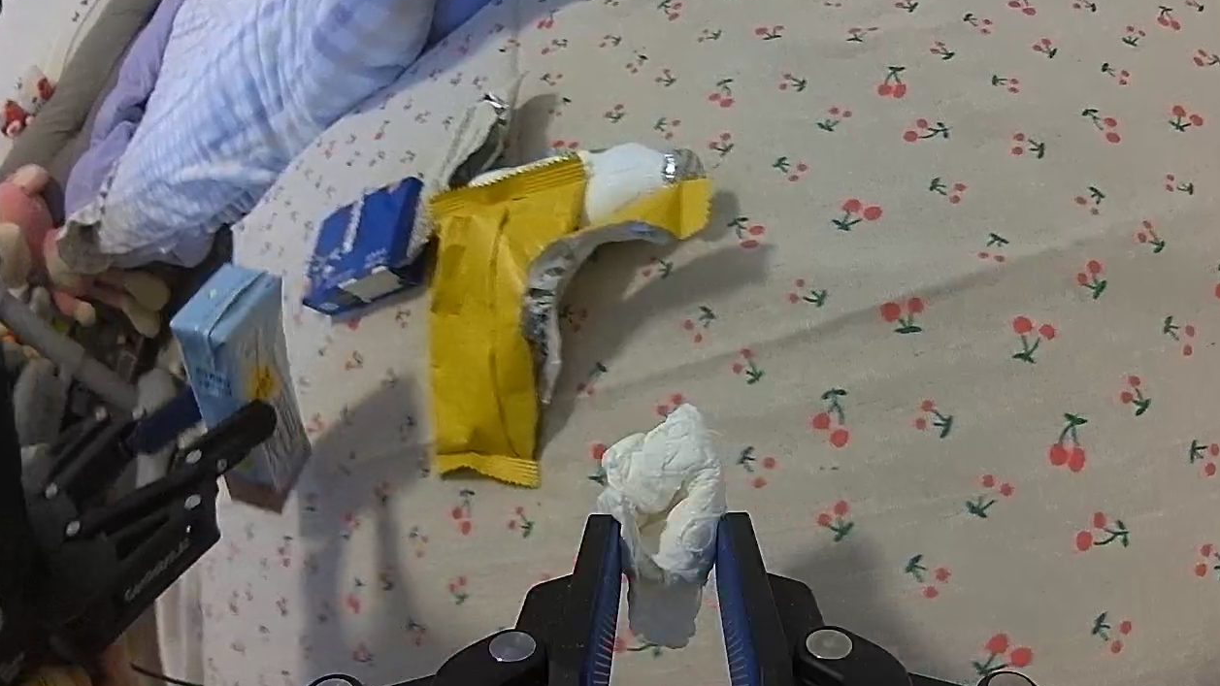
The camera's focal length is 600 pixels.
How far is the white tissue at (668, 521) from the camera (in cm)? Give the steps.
True size ≈ 4.2 cm
Edge pixels: (644, 434), (695, 617)
Size in pixels = sqrt((695 - 644)^2 + (617 - 434)^2) = 190 px
Depth = focal length * true size / size in pixels = 600 * 4.2 / 190 = 13.3 cm
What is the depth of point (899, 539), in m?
0.167
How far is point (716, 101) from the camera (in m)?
0.247
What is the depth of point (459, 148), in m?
0.264
